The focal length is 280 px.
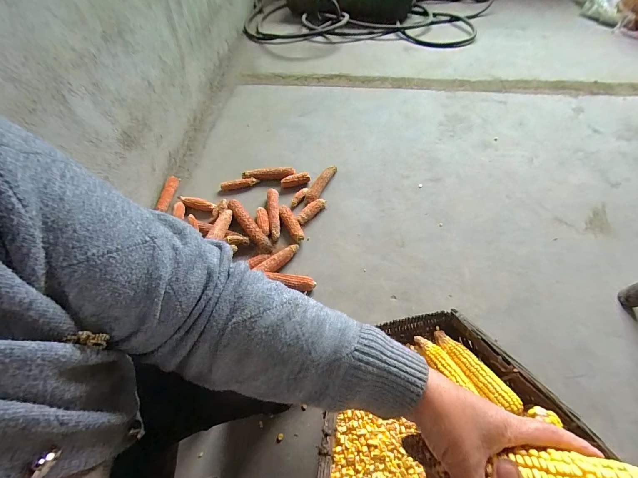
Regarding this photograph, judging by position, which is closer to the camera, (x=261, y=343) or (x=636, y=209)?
(x=261, y=343)

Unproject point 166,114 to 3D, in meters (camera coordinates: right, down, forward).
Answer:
(-0.505, -0.412, 0.939)

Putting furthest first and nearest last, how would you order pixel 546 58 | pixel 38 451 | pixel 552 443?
pixel 546 58 → pixel 552 443 → pixel 38 451

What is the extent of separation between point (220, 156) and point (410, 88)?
0.872m

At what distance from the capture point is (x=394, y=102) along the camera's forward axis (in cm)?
118.2

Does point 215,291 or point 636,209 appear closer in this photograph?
point 215,291

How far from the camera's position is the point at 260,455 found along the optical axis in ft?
1.858

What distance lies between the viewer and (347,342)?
0.763 ft

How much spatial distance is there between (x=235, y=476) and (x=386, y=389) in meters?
0.512

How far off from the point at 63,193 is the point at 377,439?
58.5cm

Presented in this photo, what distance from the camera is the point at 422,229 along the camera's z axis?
86.1 centimetres

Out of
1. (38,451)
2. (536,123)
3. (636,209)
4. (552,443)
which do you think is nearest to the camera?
(38,451)

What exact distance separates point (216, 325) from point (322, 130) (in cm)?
100.9

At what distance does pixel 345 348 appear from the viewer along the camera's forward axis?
22.9 centimetres

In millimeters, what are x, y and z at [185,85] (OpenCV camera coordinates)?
(-485, -556, 1029)

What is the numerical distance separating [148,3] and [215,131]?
407mm

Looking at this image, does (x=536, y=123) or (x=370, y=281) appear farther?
(x=536, y=123)

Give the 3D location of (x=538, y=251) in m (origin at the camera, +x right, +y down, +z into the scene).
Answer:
(0.624, 0.036, 0.807)

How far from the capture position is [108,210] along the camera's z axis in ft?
0.588

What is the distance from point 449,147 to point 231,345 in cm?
109.1

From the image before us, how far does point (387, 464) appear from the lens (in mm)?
498

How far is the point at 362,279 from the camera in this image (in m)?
0.776

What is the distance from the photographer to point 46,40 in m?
0.561
